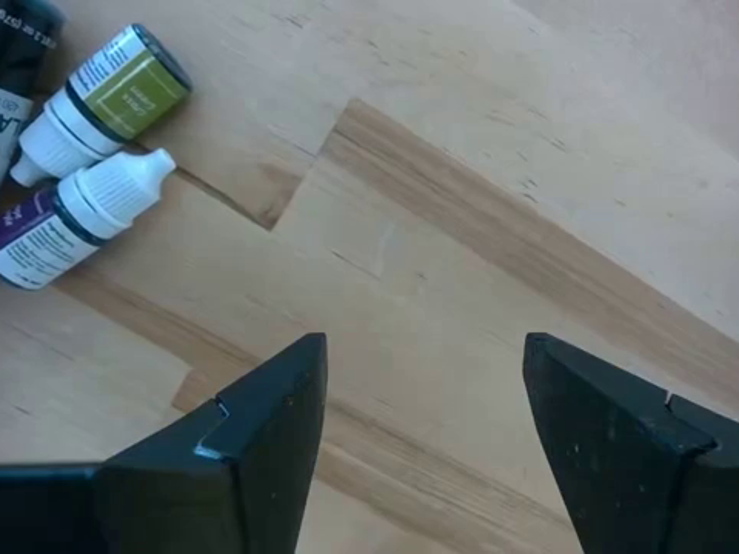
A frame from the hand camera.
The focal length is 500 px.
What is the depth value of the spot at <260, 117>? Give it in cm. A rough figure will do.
14 centimeters
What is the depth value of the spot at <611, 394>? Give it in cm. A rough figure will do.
7 centimeters
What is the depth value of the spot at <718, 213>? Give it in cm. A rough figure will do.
14 centimeters
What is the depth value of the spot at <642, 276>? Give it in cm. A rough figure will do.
14 centimeters
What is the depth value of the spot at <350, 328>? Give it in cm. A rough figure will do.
14 centimeters
